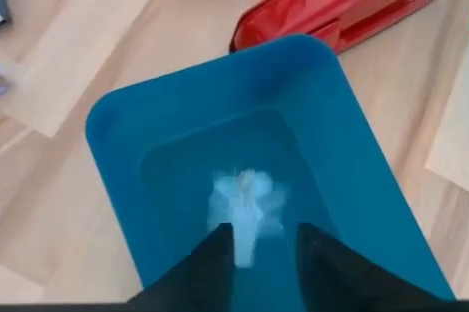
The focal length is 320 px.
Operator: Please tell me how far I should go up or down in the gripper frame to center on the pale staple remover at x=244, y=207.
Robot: down: 3.3 centimeters
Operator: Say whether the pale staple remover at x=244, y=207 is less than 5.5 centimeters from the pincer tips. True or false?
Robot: false
